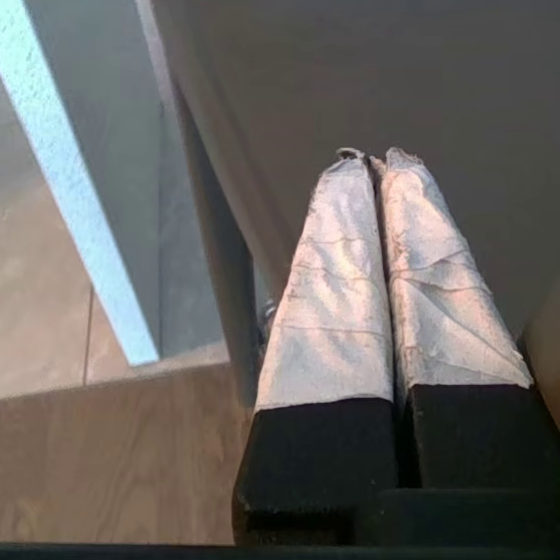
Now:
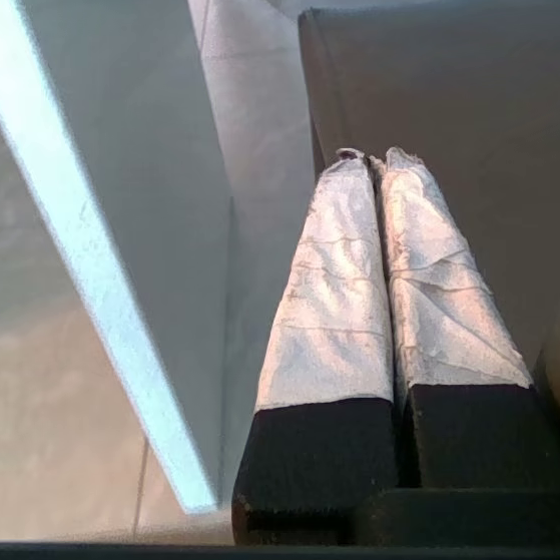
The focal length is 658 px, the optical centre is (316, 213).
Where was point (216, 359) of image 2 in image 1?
[153, 236]
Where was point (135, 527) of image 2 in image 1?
[84, 380]
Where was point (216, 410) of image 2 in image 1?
[155, 280]
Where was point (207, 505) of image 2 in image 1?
[151, 359]
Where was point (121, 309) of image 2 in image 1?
[68, 155]
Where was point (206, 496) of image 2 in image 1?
[150, 350]
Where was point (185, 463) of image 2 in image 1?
[129, 314]
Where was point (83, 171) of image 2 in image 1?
[31, 16]
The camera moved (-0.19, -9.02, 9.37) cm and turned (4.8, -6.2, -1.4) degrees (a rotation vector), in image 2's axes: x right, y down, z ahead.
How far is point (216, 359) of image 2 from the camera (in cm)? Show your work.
Match in image 1: (153, 236)
Lens distortion: small
With the camera's turn undone = (153, 236) rotated by (-4.8, 6.2, 1.4) degrees = (225, 287)
Disparity in y = 287 - 359 = -72 px
Pixels from centre = 287 - 213 = 74 px
Depth = (focal length · move down - pixels from centre · move ahead) / disparity = (658 · (-9.02) - 74 · 9.37) / (-72) = (-5935.16 - 693.38) / (-72) = -6628.54 / (-72) = 92.1 cm
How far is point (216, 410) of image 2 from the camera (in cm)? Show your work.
Match in image 1: (155, 280)
Lens distortion: small
With the camera's turn undone = (155, 280) rotated by (-4.8, 6.2, 1.4) degrees = (225, 331)
Disparity in y = 331 - 410 = -79 px
Pixels from centre = 331 - 213 = 118 px
Depth = (focal length · move down - pixels from centre · move ahead) / disparity = (658 · (-9.02) - 118 · 9.37) / (-79) = (-5935.16 - 1105.66) / (-79) = -7040.82 / (-79) = 89.1 cm
